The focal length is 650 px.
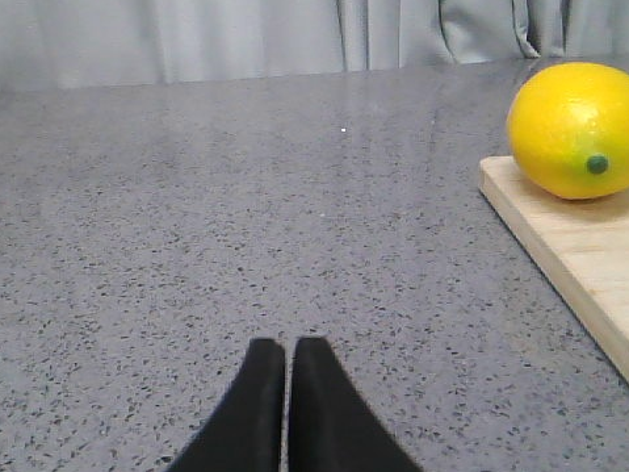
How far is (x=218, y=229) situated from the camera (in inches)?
14.39

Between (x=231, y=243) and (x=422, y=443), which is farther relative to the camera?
(x=231, y=243)

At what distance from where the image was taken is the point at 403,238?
344 mm

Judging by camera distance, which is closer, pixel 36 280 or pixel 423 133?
pixel 36 280

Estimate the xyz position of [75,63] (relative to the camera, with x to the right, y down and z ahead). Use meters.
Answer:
(-0.255, -0.184, 0.677)

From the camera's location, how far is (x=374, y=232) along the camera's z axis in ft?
1.159

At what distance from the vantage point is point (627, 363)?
23.4 cm

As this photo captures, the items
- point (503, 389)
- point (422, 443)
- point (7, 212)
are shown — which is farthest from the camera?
point (7, 212)

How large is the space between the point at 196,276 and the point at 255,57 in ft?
1.402

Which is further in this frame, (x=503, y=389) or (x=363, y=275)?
(x=363, y=275)

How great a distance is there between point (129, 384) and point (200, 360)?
0.028 metres

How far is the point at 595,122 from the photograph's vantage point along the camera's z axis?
0.951ft

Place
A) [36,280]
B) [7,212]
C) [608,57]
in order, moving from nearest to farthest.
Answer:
[36,280] < [7,212] < [608,57]

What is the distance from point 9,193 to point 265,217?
0.601ft

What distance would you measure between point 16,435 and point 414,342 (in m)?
0.151

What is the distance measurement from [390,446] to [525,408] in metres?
0.164

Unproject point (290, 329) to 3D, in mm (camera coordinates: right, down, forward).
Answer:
(-10, 39, 276)

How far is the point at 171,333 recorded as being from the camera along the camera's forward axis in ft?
0.910

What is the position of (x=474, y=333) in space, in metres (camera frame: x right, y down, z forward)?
(0.065, 0.039, 0.268)

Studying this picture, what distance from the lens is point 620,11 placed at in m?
0.693

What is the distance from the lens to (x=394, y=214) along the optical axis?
370mm

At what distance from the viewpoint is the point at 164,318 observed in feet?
0.944

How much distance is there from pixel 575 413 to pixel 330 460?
0.175m
